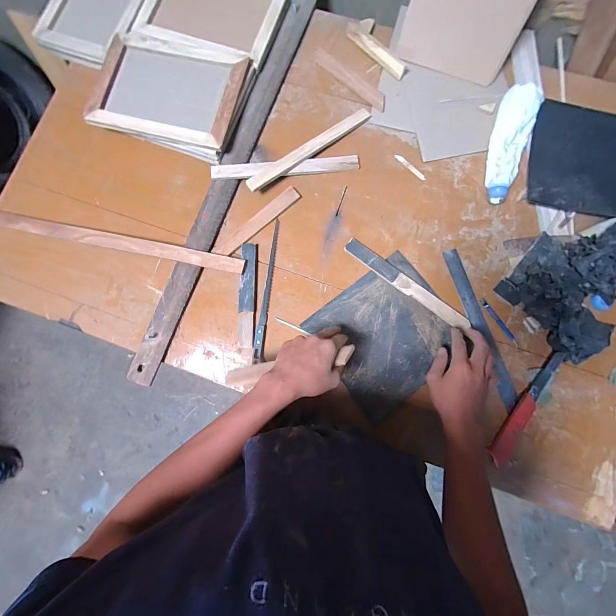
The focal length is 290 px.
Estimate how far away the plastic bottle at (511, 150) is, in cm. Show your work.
Opposite edges: (530, 82), (489, 203)
Real span ~ 24.6 cm
Apparent span = sqrt((530 - 489)**2 + (203 - 82)**2) = 128 px
Distance = focal length * real span / apparent span = 290 * 24.6 / 128 = 55.7 cm
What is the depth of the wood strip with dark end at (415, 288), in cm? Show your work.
Opposite edges: (347, 243), (469, 331)
Real span ~ 28.6 cm
Apparent span = sqrt((469 - 347)**2 + (331 - 243)**2) = 150 px
Distance = focal length * real span / apparent span = 290 * 28.6 / 150 = 55.3 cm
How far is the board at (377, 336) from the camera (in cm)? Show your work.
Opposite edges: (351, 397), (447, 324)
Real span ~ 22.5 cm
Apparent span = sqrt((447 - 351)**2 + (397 - 324)**2) = 121 px
Distance = focal length * real span / apparent span = 290 * 22.5 / 121 = 53.9 cm
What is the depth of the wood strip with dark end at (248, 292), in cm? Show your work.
Opposite edges: (248, 243), (245, 351)
Real span ~ 21.1 cm
Apparent span = sqrt((248 - 245)**2 + (351 - 243)**2) = 108 px
Distance = focal length * real span / apparent span = 290 * 21.1 / 108 = 56.7 cm
